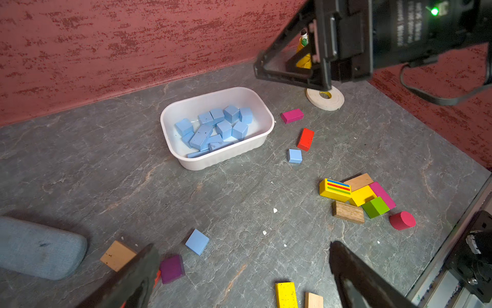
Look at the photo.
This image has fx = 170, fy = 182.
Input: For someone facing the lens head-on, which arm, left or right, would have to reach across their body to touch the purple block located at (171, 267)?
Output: Left.
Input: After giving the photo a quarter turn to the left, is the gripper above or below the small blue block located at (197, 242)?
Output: Above.
